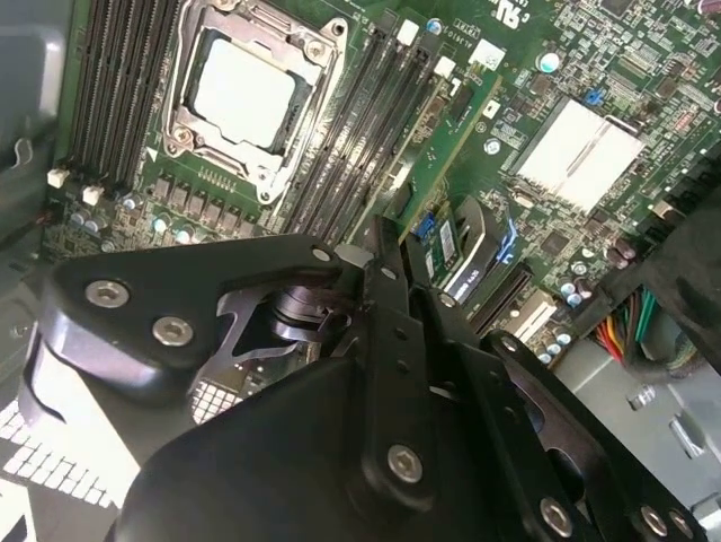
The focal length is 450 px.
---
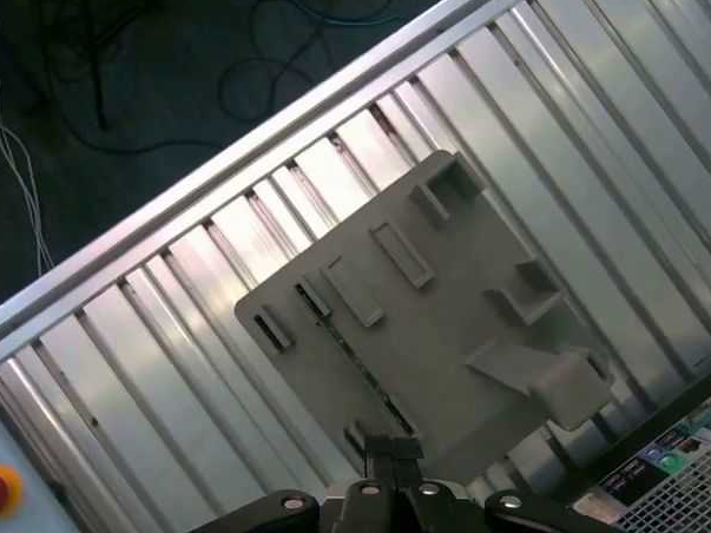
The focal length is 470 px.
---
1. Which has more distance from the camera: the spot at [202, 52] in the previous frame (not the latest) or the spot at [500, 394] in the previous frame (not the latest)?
the spot at [202, 52] in the previous frame (not the latest)
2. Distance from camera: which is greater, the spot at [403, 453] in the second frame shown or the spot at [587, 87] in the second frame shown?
the spot at [587, 87] in the second frame shown
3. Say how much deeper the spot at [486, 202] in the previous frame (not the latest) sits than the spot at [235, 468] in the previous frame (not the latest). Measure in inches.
about 7.1 inches
